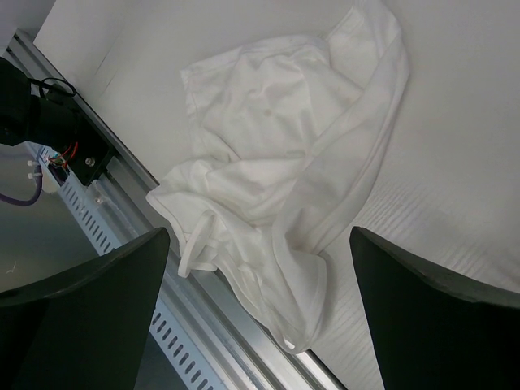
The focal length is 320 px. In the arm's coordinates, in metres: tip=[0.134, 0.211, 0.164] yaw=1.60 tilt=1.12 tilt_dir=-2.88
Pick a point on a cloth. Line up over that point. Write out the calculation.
Cloth: pixel (291, 114)
Where the gripper would land: (333, 246)
Gap right in the image ≈ -0.036 m
Gap up in the image ≈ 0.134 m
Image right, in the arm's axes = (cos(yaw), sin(yaw)) = (cos(1.60), sin(1.60)) = (-0.029, 1.000)
Image up, in the arm's axes = (-sin(yaw), cos(yaw)) = (-1.000, -0.029)
Move = gap right · image right + gap up · image up = -0.036 · (-0.029, 1.000) + 0.134 · (-1.000, -0.029) = (-0.133, -0.040) m
New position = tip + move = (0.134, 0.211) + (-0.133, -0.040) = (0.001, 0.171) m
Distance to move = √((-0.133)² + (-0.040)²) = 0.139 m
Lined up before moving (within 0.02 m)? 0.139 ≥ 0.02, so no
